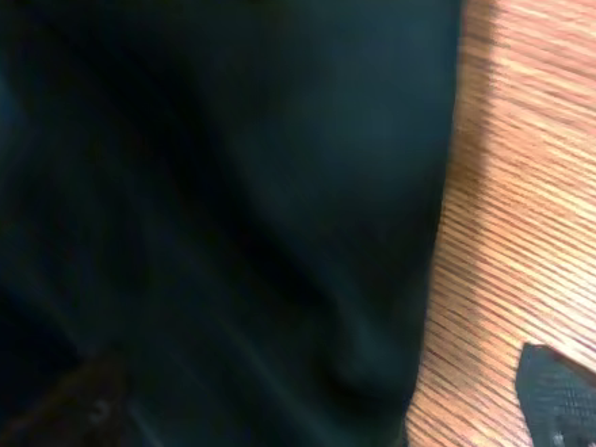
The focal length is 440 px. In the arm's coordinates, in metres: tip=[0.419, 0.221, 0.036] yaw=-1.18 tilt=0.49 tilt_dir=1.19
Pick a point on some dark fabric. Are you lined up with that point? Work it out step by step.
Dark fabric: at (179, 115)
Going straight down, the gripper lands at: (386, 301)
Offset right in the image ≈ -0.075 m
Offset up in the image ≈ 0.060 m
Image right, in the arm's axes = (cos(yaw), sin(yaw)) = (cos(-1.18), sin(-1.18)) = (0.381, -0.925)
Image up, in the arm's axes = (-sin(yaw), cos(yaw)) = (0.925, 0.381)
Move = offset right · image right + offset up · image up = -0.075 · (0.381, -0.925) + 0.060 · (0.925, 0.381) = (0.027, 0.092) m
New position = tip + move = (0.419, 0.221) + (0.027, 0.092) = (0.446, 0.313) m
Distance to move = √(0.027² + 0.092²) = 0.096 m
Lined up (within 0.02 m)? 0.096 ≥ 0.02, so no
